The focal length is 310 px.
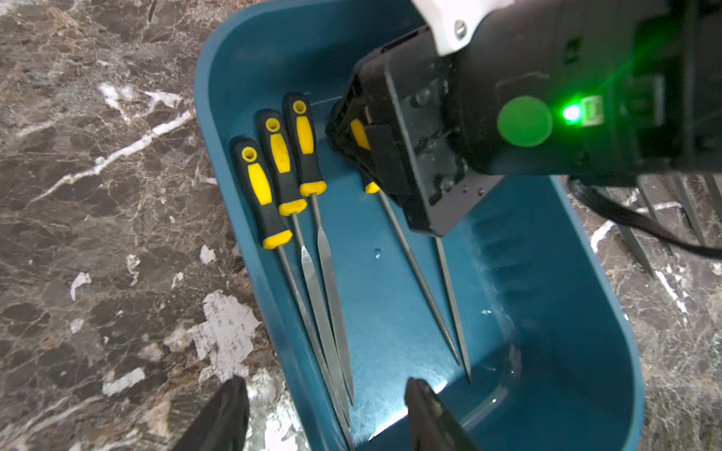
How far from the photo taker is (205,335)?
160 millimetres

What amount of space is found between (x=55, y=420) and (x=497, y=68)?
0.223m

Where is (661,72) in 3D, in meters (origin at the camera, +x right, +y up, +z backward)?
(0.065, 0.032, -0.076)

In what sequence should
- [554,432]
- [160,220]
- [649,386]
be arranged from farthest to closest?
[649,386]
[554,432]
[160,220]

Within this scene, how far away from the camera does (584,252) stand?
0.616ft

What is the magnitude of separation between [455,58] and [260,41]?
0.092 m

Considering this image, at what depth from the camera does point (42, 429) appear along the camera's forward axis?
128 mm

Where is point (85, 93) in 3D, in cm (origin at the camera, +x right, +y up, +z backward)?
(-15.8, 7.1, -16.1)

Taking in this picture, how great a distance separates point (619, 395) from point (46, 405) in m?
0.278

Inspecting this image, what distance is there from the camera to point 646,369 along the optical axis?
27.0 centimetres

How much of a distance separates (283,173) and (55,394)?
14.6 centimetres

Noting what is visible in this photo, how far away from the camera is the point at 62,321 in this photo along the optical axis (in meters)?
0.138

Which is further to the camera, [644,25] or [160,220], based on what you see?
[160,220]

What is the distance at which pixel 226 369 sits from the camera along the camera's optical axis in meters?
0.161

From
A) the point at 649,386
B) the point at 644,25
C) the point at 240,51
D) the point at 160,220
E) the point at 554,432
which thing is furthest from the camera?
the point at 649,386

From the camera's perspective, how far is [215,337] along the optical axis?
162mm

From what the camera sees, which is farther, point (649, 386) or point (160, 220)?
point (649, 386)

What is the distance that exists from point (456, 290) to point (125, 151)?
0.218m

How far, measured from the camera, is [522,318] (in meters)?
0.221

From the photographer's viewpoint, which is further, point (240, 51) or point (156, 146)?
point (156, 146)

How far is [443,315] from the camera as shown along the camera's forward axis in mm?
211

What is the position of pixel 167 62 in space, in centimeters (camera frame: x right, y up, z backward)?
(-12.2, 9.6, -18.2)

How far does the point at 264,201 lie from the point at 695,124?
0.496 ft
